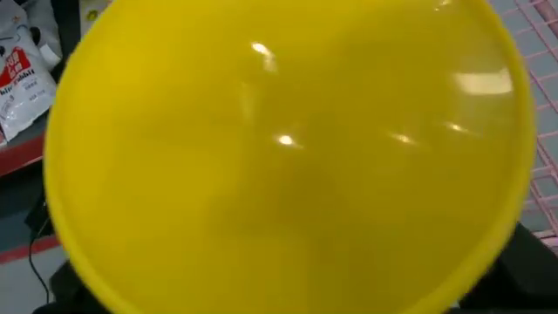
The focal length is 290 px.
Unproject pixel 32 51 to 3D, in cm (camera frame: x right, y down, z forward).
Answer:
(-42.0, -18.6, 49.4)

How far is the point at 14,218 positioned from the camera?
3.244 feet

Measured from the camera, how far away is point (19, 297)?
103.5 centimetres

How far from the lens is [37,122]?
50.7 cm

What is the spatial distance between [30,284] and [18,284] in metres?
0.05

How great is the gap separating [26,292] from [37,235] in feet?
0.81

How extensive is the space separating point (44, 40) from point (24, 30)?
0.03 metres

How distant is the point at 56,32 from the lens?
0.54m

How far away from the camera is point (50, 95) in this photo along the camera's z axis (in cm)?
49.3

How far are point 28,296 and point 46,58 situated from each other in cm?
97.5

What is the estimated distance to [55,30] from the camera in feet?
1.78

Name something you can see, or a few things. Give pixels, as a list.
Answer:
- lid [288, 157]

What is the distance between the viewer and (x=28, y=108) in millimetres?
498

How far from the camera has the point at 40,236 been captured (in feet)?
3.20

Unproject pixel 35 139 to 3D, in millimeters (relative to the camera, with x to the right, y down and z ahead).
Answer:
(-433, -36, 514)
